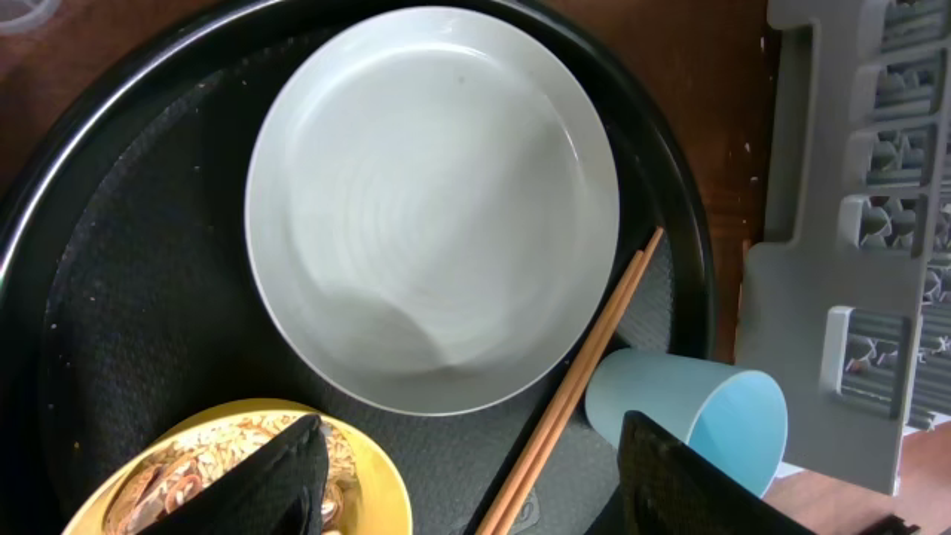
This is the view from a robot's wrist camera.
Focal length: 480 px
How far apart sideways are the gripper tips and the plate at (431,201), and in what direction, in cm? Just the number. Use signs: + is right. -2.1
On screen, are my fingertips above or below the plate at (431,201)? below
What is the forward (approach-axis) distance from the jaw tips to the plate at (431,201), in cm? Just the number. 15.4
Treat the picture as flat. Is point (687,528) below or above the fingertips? below
